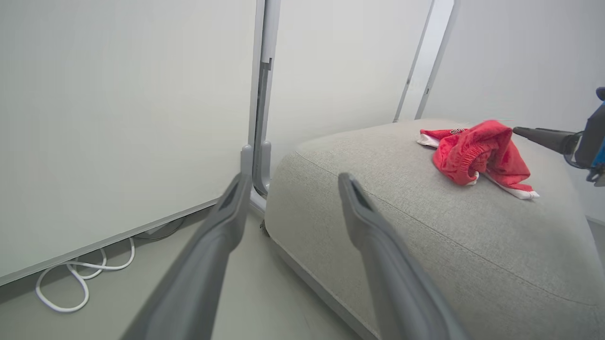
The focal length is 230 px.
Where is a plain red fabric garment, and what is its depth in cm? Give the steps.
Position in the image: (478, 149)
Edges: (436, 166), (519, 154)
Span in the image = √((519 − 436)² + (166 − 154)²) = 84 px
True span ≈ 14.0 cm
Depth = focal length × true span ÷ span in the image = 230 × 14.0 ÷ 84 = 38.3 cm
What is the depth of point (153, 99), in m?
0.486
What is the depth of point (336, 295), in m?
0.427
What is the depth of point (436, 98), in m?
1.318
